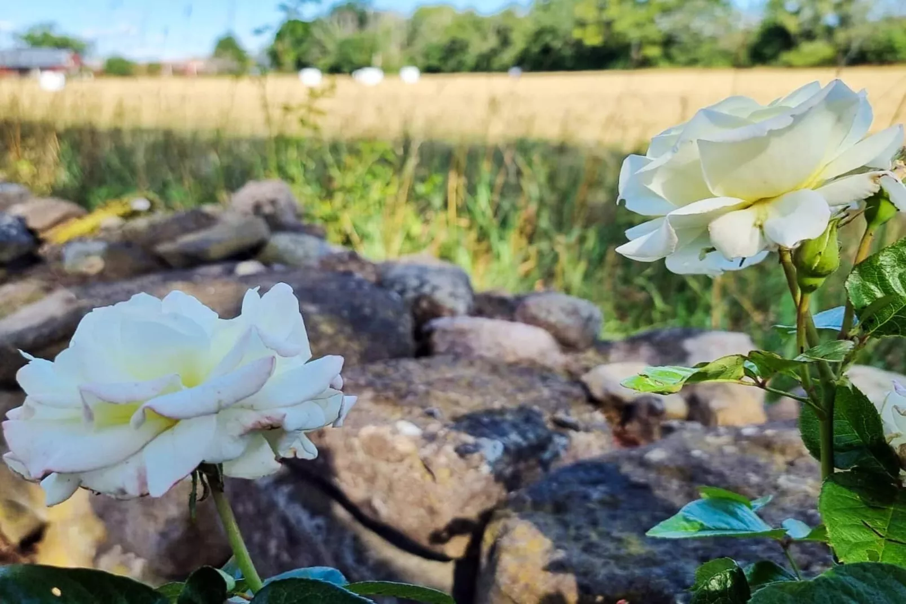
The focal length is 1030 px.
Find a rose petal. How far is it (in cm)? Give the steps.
Position in the image: (209, 394)
Endpoints: (131, 421), (272, 371)
Size in the image = sqrt((272 - 131)^2 + (421 - 371)^2) = 150 px
Real size ≈ 3.8 cm
Depth = focal length * real size / size in the image = 1030 * 3.8 / 150 = 26.1 cm
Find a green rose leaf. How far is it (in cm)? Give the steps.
Position in the image: (715, 520)
Endpoints: (648, 532), (783, 529)
Size in the image = sqrt((783 - 648)^2 + (532 - 529)^2) = 135 px
Real size ≈ 4.4 cm
Depth = focal length * real size / size in the image = 1030 * 4.4 / 135 = 33.6 cm
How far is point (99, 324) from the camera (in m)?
0.278
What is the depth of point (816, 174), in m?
0.285
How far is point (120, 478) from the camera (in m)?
0.262
